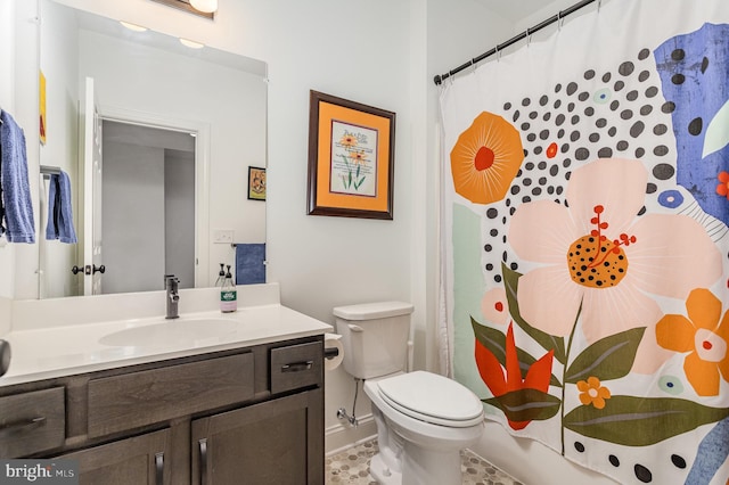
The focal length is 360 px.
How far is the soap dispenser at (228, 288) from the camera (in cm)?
154.1
